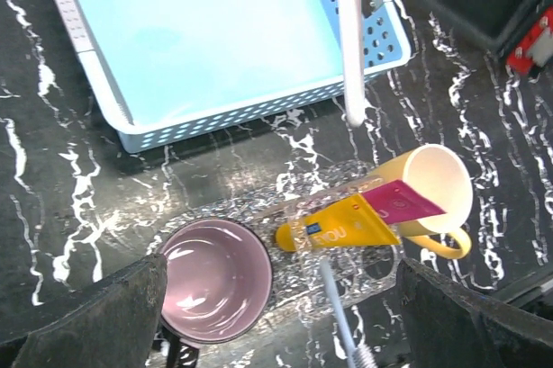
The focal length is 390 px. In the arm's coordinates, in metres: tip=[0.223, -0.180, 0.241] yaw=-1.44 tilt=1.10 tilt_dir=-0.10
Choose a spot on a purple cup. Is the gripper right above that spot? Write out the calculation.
Purple cup: at (214, 252)
Where the gripper would land: (183, 279)
Gap right in the image: about 0.022 m
Gap up in the image: about 0.022 m
Image right, in the arm's axes = (cos(yaw), sin(yaw)) = (cos(-1.44), sin(-1.44)) = (0.130, -0.991)
Image up, in the arm's axes = (-sin(yaw), cos(yaw)) = (0.991, 0.130)
Move = gap right * image right + gap up * image up = 0.022 * (0.130, -0.991) + 0.022 * (0.991, 0.130) = (0.025, -0.019) m
Target = tip + move = (0.223, -0.180) + (0.025, -0.019) = (0.248, -0.199) m
Distance to move = sqrt(0.025^2 + (-0.019)^2) = 0.031 m
Lined up (within 0.02 m)? 0.031 >= 0.02, so no
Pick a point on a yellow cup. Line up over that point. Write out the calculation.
Yellow cup: at (429, 166)
Where the gripper would land: (183, 279)
Gap right in the image: about 0.200 m
Gap up in the image: about 0.102 m
Image right, in the arm's axes = (cos(yaw), sin(yaw)) = (cos(-1.44), sin(-1.44)) = (0.130, -0.991)
Image up, in the arm's axes = (-sin(yaw), cos(yaw)) = (0.991, 0.130)
Move = gap right * image right + gap up * image up = 0.200 * (0.130, -0.991) + 0.102 * (0.991, 0.130) = (0.127, -0.185) m
Target = tip + move = (0.223, -0.180) + (0.127, -0.185) = (0.350, -0.365) m
Distance to move = sqrt(0.127^2 + (-0.185)^2) = 0.224 m
Already lined up (within 0.02 m)? 0.224 >= 0.02, so no
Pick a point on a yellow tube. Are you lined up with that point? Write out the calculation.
Yellow tube: at (347, 224)
Where the gripper would land: (183, 279)
Gap right in the image: about 0.096 m
Gap up in the image: about 0.038 m
Image right, in the arm's axes = (cos(yaw), sin(yaw)) = (cos(-1.44), sin(-1.44)) = (0.130, -0.991)
Image up, in the arm's axes = (-sin(yaw), cos(yaw)) = (0.991, 0.130)
Move = gap right * image right + gap up * image up = 0.096 * (0.130, -0.991) + 0.038 * (0.991, 0.130) = (0.050, -0.090) m
Target = tip + move = (0.223, -0.180) + (0.050, -0.090) = (0.273, -0.270) m
Distance to move = sqrt(0.050^2 + (-0.090)^2) = 0.103 m
Lined up (within 0.02 m)? 0.103 >= 0.02, so no
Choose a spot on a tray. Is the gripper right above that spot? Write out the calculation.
Tray: at (198, 67)
Where the gripper would land: (183, 279)
Gap right in the image: about 0.005 m
Gap up in the image: about 0.207 m
Image right, in the arm's axes = (cos(yaw), sin(yaw)) = (cos(-1.44), sin(-1.44)) = (0.130, -0.991)
Image up, in the arm's axes = (-sin(yaw), cos(yaw)) = (0.991, 0.130)
Move = gap right * image right + gap up * image up = 0.005 * (0.130, -0.991) + 0.207 * (0.991, 0.130) = (0.206, 0.022) m
Target = tip + move = (0.223, -0.180) + (0.206, 0.022) = (0.429, -0.158) m
Distance to move = sqrt(0.206^2 + 0.022^2) = 0.207 m
Lined up (within 0.02 m)? 0.207 >= 0.02, so no
